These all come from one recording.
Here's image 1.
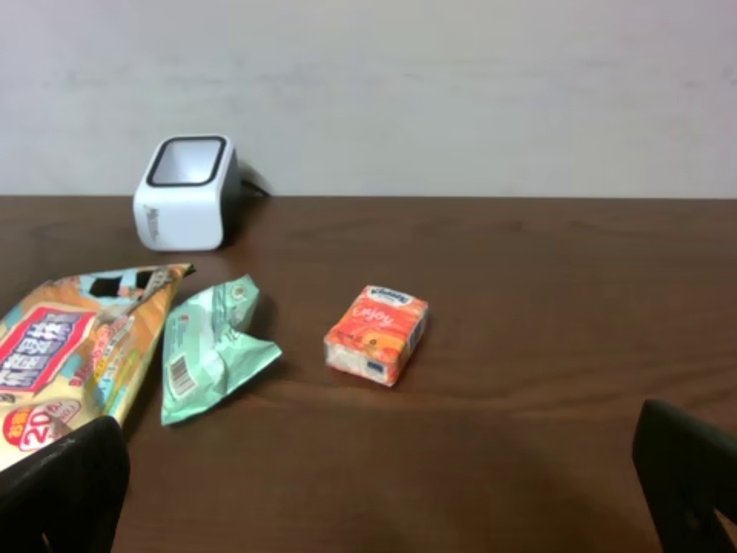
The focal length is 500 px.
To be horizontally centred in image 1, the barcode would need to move right.
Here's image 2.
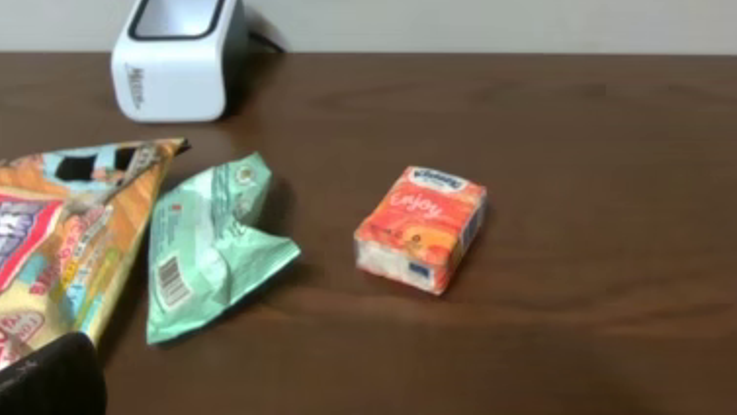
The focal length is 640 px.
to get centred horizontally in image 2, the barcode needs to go right.
